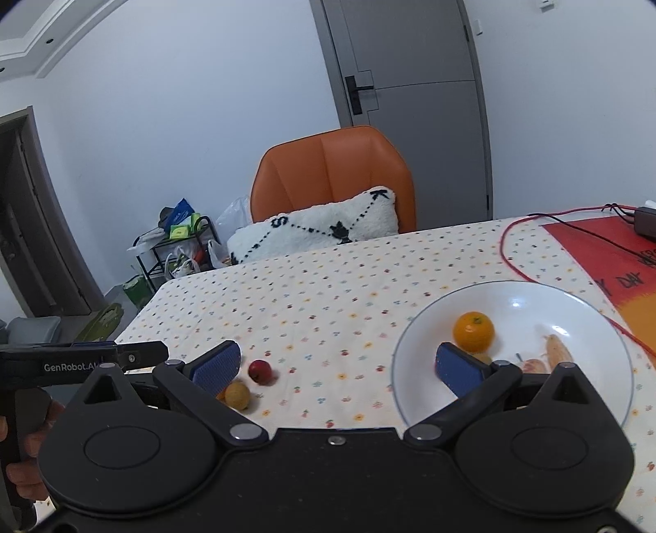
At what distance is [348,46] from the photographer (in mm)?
1371

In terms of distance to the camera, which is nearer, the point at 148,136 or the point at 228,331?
the point at 228,331

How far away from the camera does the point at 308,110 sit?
1.595m

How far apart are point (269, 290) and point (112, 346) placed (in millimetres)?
289

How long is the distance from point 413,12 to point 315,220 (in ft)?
4.831

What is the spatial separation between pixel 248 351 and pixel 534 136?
1386 mm

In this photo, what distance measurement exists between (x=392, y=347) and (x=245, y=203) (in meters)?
1.583

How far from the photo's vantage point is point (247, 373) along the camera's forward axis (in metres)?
0.305

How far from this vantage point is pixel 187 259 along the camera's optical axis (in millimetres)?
1781

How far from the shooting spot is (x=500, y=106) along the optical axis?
128.7 cm

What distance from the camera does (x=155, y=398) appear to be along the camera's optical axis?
7.4cm

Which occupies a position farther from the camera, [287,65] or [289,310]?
[287,65]

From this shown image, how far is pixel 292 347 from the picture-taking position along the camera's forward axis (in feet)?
1.072

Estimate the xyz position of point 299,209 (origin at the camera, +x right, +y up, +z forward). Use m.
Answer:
(-0.112, 0.183, 0.898)

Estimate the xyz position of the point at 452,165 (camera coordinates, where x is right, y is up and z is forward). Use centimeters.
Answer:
(70.7, 64.0, 169.5)

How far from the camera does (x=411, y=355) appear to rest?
0.242 m

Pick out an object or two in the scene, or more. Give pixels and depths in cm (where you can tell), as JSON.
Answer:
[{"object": "white plate", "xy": [582, 316], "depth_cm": 21.2}, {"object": "red cable", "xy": [502, 244]}, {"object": "loose fruits", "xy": [259, 371], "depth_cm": 28.0}, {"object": "red-orange mat", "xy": [607, 263]}]

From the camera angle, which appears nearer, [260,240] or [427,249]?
[427,249]
